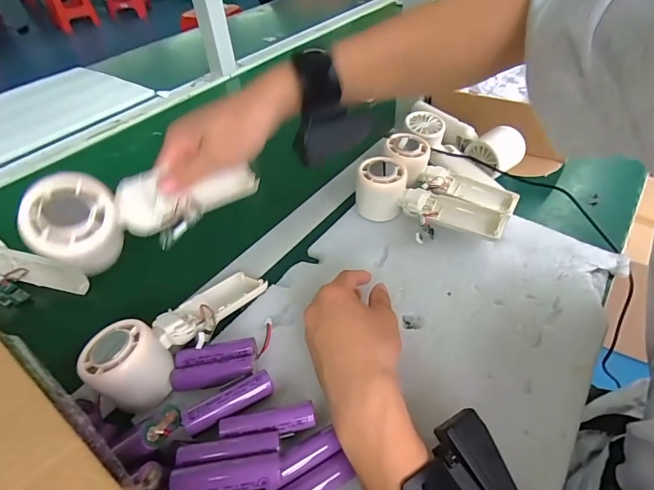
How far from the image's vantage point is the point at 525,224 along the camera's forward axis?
445mm

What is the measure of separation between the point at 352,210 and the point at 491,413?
258mm

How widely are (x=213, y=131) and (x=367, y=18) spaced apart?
97.1cm

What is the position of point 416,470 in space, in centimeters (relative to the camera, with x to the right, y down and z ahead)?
(5.0, 12.6, 22.2)

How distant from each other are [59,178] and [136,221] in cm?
5.7

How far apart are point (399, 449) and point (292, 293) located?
0.647 feet

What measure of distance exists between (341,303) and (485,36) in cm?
23.5

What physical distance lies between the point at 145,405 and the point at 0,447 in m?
0.155

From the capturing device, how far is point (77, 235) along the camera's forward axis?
0.266m

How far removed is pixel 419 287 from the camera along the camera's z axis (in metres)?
0.396

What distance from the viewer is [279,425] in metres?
0.274

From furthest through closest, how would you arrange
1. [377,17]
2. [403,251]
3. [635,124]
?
[377,17] → [403,251] → [635,124]

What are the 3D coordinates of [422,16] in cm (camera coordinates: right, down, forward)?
(7.3, -17.5, 30.5)

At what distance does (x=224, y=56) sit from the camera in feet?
2.682

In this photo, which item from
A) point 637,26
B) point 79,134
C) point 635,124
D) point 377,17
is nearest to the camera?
point 637,26

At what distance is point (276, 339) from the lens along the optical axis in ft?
1.170

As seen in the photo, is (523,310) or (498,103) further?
(498,103)

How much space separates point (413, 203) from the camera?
0.436 metres

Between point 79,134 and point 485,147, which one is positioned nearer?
point 485,147

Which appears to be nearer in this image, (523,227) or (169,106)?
(523,227)

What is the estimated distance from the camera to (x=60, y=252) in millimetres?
263

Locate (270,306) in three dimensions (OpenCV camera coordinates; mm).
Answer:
(-55, 60, 389)

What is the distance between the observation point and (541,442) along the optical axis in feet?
0.947
